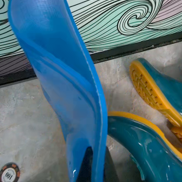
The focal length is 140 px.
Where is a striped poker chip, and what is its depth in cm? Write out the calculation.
Location: (8, 175)
Edge pixels: (0, 169), (17, 181)
Span in pixels = sqrt((17 - 0)^2 + (181 - 169)^2) = 21 px
Physical span ≈ 4.1 cm
Depth = focal length * physical span / span in pixels = 140 * 4.1 / 21 = 27.3 cm
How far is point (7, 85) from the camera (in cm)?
35.9
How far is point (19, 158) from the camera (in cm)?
29.7
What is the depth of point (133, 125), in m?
0.254
